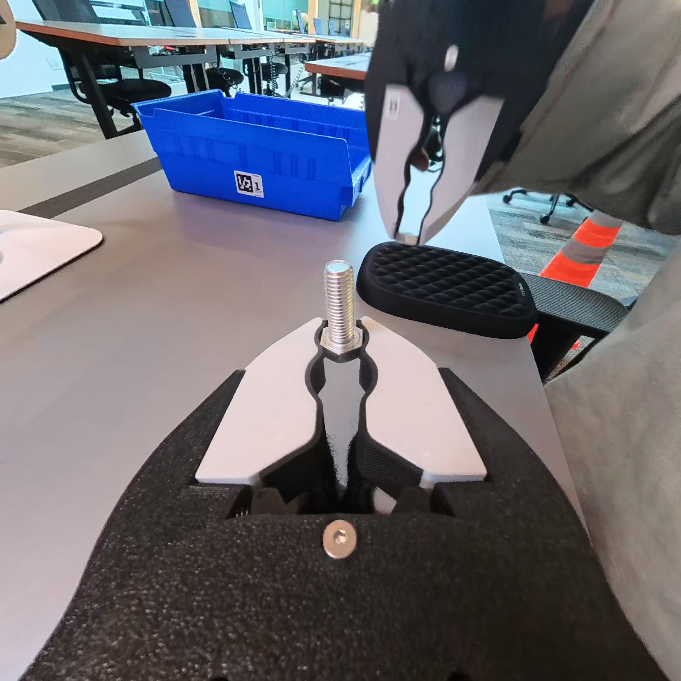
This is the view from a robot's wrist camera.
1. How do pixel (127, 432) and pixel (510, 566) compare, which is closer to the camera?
Measured from the camera, the closer of pixel (127, 432) and pixel (510, 566) is pixel (510, 566).
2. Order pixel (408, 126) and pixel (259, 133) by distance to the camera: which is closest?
Between pixel (408, 126) and pixel (259, 133), the one closer to the camera is pixel (408, 126).
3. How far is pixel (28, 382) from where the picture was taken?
Pixel (28, 382) lies at roughly 199 mm from the camera.
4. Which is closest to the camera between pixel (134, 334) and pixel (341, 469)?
Between pixel (134, 334) and pixel (341, 469), the lens is nearest to pixel (341, 469).
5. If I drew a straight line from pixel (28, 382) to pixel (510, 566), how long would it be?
From pixel (28, 382) to pixel (510, 566) it is 289 mm.
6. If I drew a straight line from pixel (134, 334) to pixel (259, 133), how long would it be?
Between pixel (134, 334) and pixel (259, 133), the distance is 277 mm.
